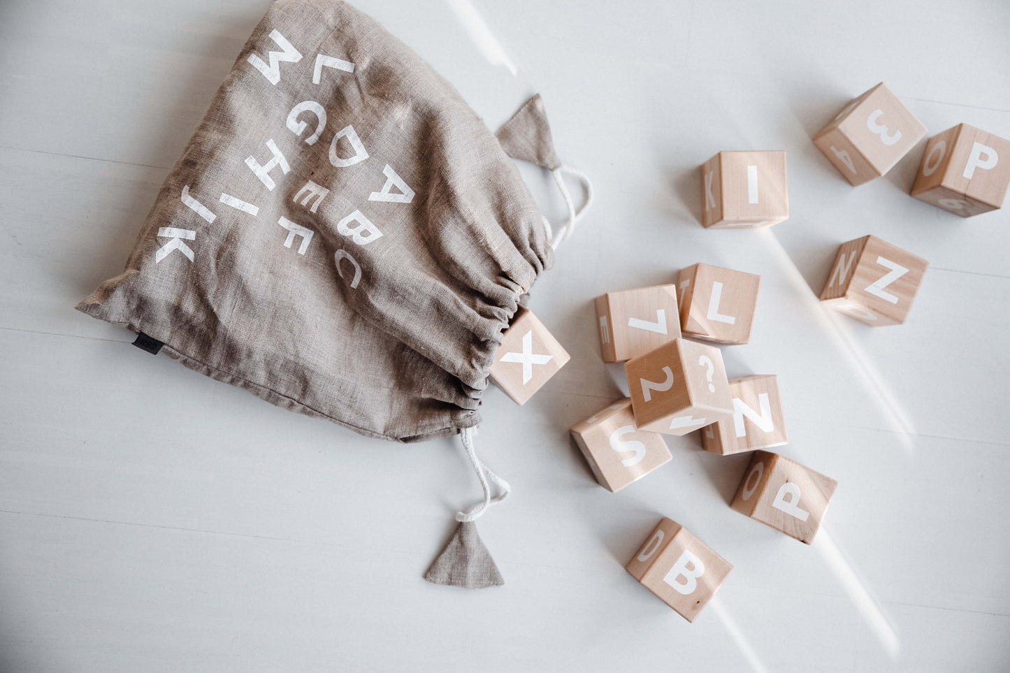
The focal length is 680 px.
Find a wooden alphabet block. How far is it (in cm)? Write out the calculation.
Pixel: (869, 135)
Edge pixels: (830, 161), (909, 111)
Apparent size = √((909 − 830)² + (161 − 111)²) = 93 px
Physical size ≈ 5.4 cm
Distance from the camera = focal length × physical size / apparent size = 680 × 5.4 / 93 = 39.5 cm
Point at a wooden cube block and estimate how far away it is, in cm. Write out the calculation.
Pixel: (874, 281)
Edge pixels: (824, 285), (921, 278)
Apparent size = √((921 − 824)² + (285 − 278)²) = 97 px
Physical size ≈ 5.5 cm
Distance from the camera = focal length × physical size / apparent size = 680 × 5.5 / 97 = 38.6 cm
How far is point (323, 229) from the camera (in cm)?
35.2
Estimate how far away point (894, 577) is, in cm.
41.6
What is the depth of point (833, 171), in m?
0.415
